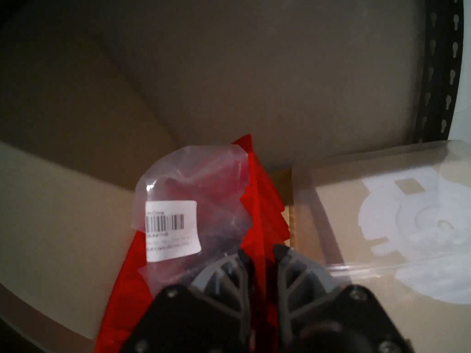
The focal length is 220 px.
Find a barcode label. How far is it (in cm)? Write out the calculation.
Position in the image: (152, 224)
Opposite edges: (145, 224), (184, 222)
Size in pixels = sqrt((184 - 145)**2 + (224 - 222)**2) = 39 px
Physical size ~ 2.2 cm
Distance from the camera = focal length * physical size / size in pixels = 220 * 2.2 / 39 = 12.4 cm
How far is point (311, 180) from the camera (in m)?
0.242
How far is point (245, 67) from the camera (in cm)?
27.4
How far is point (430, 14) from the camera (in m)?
0.230
